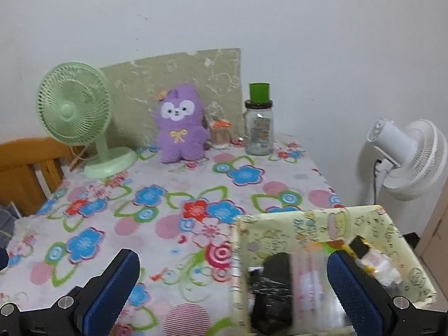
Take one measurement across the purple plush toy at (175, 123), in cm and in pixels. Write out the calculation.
Real span ≈ 12.5 cm
Endpoints: (156, 125), (202, 121)
Apparent span = √((202 - 156)² + (125 - 121)²) = 46 px
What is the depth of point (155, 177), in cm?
55.9
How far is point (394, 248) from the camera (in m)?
0.221
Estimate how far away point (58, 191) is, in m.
0.530
